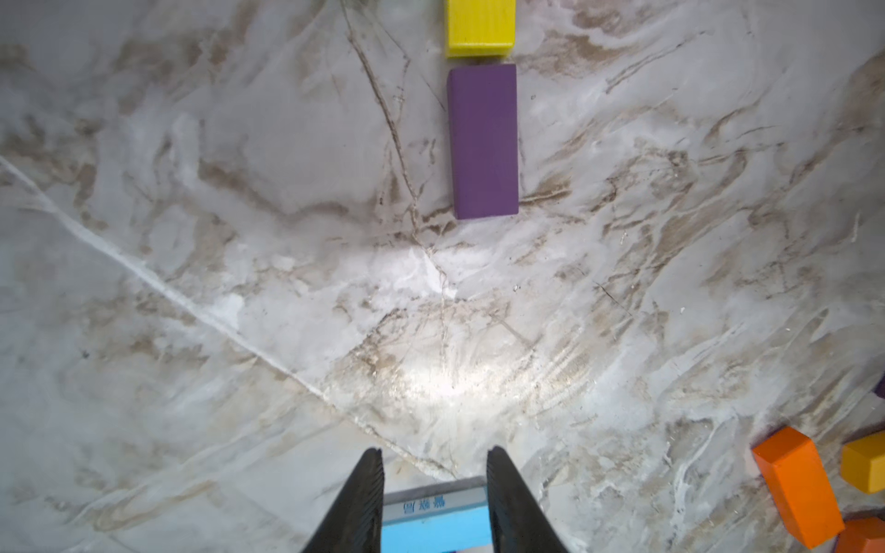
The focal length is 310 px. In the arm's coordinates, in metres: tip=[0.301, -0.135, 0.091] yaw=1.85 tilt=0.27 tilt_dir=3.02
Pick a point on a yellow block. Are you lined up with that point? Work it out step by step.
Yellow block: pixel (480, 21)
Going straight down, the gripper lands at: (421, 348)
Offset right in the image ≈ 0.027 m
Offset up in the image ≈ 0.143 m
Image right, in the arm's axes = (cos(yaw), sin(yaw)) = (cos(1.85), sin(1.85)) = (-0.276, 0.961)
Image up, in the arm's axes = (-sin(yaw), cos(yaw)) = (-0.961, -0.276)
Move = offset right × image right + offset up × image up = 0.027 × (-0.276, 0.961) + 0.143 × (-0.961, -0.276) = (-0.145, -0.014) m
New position = tip + move = (0.301, -0.135) + (-0.145, -0.014) = (0.156, -0.149) m
Distance to move = √((-0.145)² + (-0.014)²) = 0.146 m
Lined up (within 0.02 m)? 0.146 ≥ 0.02, so no
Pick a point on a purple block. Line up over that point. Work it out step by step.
Purple block: pixel (480, 85)
Going straight down, the gripper lands at: (421, 348)
Offset right in the image ≈ 0.027 m
Offset up in the image ≈ 0.121 m
Image right, in the arm's axes = (cos(yaw), sin(yaw)) = (cos(1.85), sin(1.85)) = (-0.276, 0.961)
Image up, in the arm's axes = (-sin(yaw), cos(yaw)) = (-0.961, -0.276)
Move = offset right × image right + offset up × image up = 0.027 × (-0.276, 0.961) + 0.121 × (-0.961, -0.276) = (-0.124, -0.007) m
New position = tip + move = (0.301, -0.135) + (-0.124, -0.007) = (0.177, -0.142) m
Distance to move = √((-0.124)² + (-0.007)²) = 0.124 m
Already lined up (within 0.02 m)? 0.124 ≥ 0.02, so no
